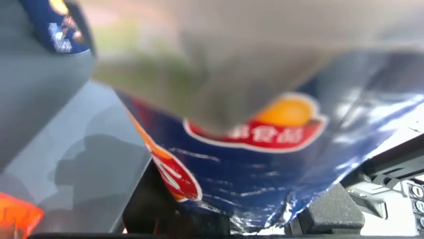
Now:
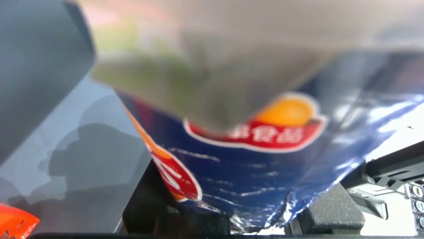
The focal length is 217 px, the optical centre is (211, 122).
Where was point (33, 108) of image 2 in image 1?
[41, 121]
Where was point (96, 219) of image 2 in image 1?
[102, 226]
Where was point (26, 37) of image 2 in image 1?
[34, 54]
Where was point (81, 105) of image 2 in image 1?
[86, 117]
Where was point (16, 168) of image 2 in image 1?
[25, 179]
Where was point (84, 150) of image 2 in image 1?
[89, 159]
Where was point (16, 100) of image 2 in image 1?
[25, 114]
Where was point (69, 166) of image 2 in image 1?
[75, 176]
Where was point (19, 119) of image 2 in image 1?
[28, 132]
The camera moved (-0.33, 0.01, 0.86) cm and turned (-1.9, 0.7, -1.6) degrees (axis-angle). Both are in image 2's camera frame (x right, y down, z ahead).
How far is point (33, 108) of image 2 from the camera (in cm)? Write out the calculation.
In image 1: (41, 121)
Lens distortion: small
With the camera's turn undone = (41, 121) rotated by (1.9, -0.7, 1.6) degrees = (37, 109)
Disparity in x = 37 - 33 = 4 px, too small to triangulate
Estimated depth ≈ 22.7 cm
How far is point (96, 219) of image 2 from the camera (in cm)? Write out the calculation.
In image 1: (102, 226)
Lens distortion: small
With the camera's turn undone = (102, 226) rotated by (1.9, -0.7, 1.6) degrees = (98, 215)
Disparity in y = 215 - 219 = -4 px, too small to triangulate
Estimated depth ≈ 19.3 cm
